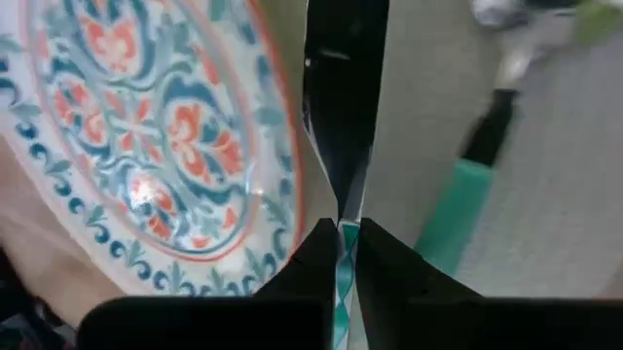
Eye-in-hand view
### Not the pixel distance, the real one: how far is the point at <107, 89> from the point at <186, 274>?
104 mm.

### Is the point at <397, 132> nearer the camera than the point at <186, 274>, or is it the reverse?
The point at <397, 132>.

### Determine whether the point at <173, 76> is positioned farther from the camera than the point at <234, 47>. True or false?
True.

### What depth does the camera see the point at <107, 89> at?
149 mm.

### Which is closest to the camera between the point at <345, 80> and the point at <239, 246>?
The point at <345, 80>.

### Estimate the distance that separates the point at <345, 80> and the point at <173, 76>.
76 mm.

